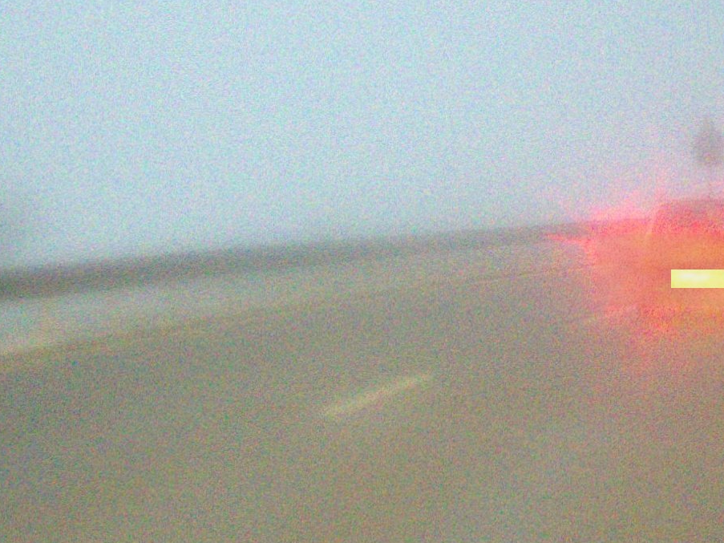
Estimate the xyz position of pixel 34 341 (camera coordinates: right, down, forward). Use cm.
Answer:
(-288, 61, 2435)

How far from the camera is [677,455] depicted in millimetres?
15929

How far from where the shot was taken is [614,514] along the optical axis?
43.1 feet

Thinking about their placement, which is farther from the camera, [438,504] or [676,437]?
[676,437]

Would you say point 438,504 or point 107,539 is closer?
point 107,539

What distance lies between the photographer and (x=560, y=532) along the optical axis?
12287 millimetres

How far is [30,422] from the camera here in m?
17.7

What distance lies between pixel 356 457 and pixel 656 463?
1719mm

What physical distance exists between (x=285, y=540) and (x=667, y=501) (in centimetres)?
241

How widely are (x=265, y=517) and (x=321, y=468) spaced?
1.72 meters

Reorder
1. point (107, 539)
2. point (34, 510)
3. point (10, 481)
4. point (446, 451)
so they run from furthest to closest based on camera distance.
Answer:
point (446, 451) → point (10, 481) → point (34, 510) → point (107, 539)

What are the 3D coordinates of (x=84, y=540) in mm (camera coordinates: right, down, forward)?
(-1198, 1154, 11933)

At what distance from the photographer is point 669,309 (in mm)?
29814

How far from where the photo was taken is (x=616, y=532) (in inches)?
494

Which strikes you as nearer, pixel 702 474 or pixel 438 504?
pixel 438 504

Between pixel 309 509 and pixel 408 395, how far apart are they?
22.9ft

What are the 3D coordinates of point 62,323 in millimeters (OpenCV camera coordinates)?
(-2908, 501, 26824)

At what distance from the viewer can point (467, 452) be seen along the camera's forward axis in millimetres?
16217

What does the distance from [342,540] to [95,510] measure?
1.57 metres

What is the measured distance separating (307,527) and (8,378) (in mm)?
9573

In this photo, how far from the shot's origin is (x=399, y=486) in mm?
14359

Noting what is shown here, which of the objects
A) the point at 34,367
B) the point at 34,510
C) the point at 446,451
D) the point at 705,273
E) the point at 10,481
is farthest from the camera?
the point at 705,273

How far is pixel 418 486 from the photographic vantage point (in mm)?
14503
